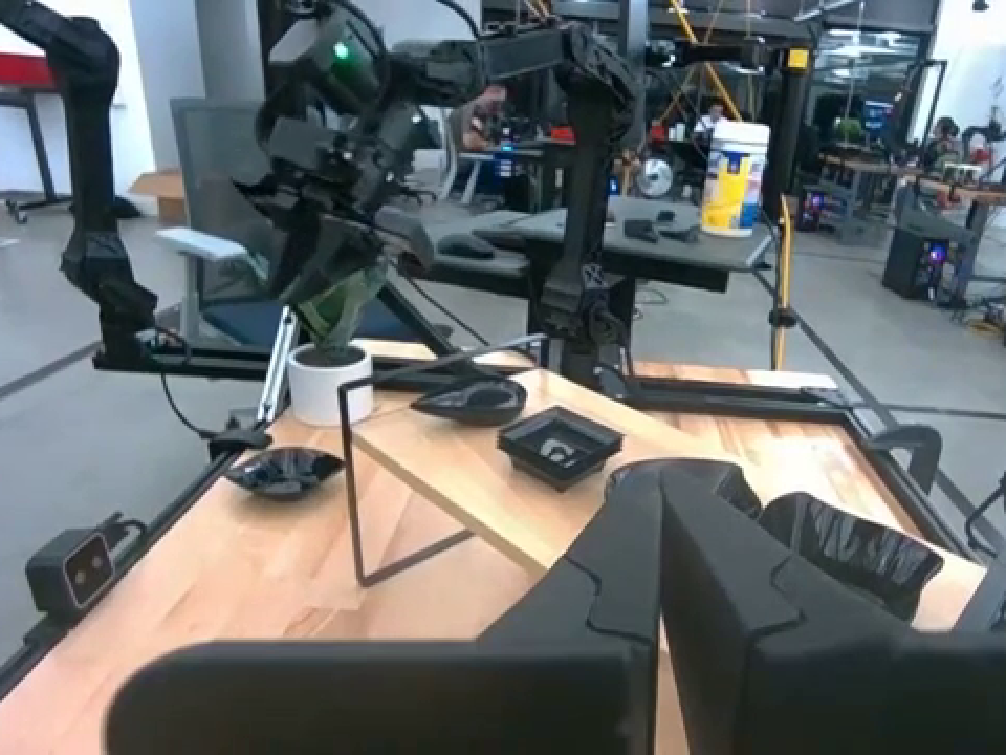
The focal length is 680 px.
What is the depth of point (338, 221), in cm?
53.4
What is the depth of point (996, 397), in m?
3.21
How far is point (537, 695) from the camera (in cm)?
3.5
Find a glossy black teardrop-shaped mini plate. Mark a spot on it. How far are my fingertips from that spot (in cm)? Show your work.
Where the fingertips would meet: pixel (662, 498), depth ≈ 10.9 cm
Glossy black teardrop-shaped mini plate: pixel (483, 401), depth ≈ 51.0 cm
Forward = object depth - fingertip depth = 51.0 - 10.9 = 40.1 cm
Right of the fingertips ≈ -9.5 cm
Down from the fingertips ≈ -0.4 cm
Total distance = sqrt(forward^2 + right^2 + down^2) = sqrt(40.1^2 + (-9.5)^2 + (-0.4)^2) = 41.2 cm
